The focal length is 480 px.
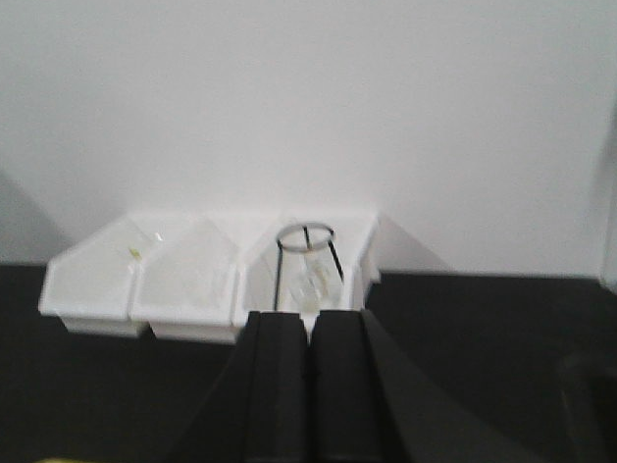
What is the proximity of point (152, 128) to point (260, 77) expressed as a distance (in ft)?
0.706

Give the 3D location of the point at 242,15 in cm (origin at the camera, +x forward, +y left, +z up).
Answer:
(67.7, 9.3, 30.5)

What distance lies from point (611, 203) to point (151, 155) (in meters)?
0.699

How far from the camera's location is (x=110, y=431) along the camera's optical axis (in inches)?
22.38

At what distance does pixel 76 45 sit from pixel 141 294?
1.379 feet

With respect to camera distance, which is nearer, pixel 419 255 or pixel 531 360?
pixel 531 360

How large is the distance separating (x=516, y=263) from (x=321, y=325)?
2.272 feet

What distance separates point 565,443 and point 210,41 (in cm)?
66.2

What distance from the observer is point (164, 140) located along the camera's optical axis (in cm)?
80.3

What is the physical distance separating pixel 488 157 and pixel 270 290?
14.02 inches

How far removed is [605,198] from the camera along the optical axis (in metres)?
0.651

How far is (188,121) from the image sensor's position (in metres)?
0.774

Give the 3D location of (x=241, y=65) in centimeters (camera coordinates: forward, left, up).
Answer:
(70.9, 9.9, 24.5)

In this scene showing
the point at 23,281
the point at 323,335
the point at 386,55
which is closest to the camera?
the point at 323,335

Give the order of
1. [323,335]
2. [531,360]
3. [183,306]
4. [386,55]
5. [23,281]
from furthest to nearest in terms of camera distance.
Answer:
[23,281] → [183,306] → [386,55] → [531,360] → [323,335]

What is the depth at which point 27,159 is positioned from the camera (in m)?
0.904

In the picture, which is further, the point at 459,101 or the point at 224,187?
the point at 224,187

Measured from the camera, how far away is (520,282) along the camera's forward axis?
28.35 inches

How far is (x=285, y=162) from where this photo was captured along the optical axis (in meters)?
0.759

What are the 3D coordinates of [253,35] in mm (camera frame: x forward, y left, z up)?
(685, 78, 279)

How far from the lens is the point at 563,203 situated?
0.669 metres

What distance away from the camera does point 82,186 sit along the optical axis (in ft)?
2.944

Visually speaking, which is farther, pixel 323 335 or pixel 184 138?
pixel 184 138
